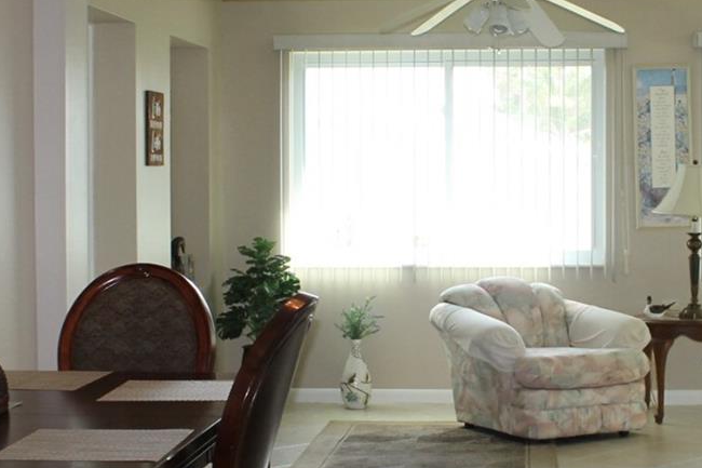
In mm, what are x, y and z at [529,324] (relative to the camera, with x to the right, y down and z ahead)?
(1010, 512, 6751)

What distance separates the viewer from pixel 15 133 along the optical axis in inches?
176

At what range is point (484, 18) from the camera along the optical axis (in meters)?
5.55

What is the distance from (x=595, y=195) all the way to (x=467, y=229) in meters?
0.82

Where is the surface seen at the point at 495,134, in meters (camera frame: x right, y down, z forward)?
(0.89, -0.61, 7.35)

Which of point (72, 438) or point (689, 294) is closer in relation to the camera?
point (72, 438)

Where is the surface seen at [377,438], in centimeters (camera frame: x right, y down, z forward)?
(14, 108, 638)

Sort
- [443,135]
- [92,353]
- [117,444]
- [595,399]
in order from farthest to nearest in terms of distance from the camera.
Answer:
[443,135] > [595,399] > [92,353] > [117,444]

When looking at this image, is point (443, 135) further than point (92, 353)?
Yes

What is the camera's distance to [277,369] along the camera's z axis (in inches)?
104

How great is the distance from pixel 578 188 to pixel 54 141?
3649 mm

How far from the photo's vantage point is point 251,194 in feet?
24.9

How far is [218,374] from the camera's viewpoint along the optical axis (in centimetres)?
757

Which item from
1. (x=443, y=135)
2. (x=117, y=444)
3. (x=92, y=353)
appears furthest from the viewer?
(x=443, y=135)

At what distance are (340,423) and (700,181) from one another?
7.84 ft

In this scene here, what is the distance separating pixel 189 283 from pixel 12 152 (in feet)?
3.82

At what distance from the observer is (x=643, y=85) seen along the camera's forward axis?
23.7ft

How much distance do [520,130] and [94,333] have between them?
4129 millimetres

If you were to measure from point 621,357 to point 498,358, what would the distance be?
0.69 m

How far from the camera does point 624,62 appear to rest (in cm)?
723

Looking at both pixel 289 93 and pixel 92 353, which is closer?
pixel 92 353

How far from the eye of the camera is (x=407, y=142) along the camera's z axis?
7.42 m

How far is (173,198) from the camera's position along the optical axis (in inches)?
290
